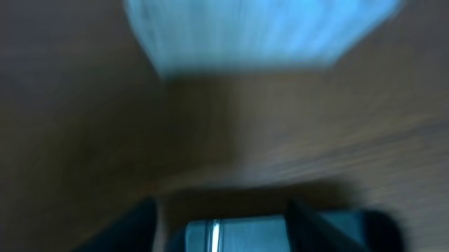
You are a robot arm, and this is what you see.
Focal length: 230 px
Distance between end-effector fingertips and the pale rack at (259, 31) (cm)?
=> approximately 16.1cm
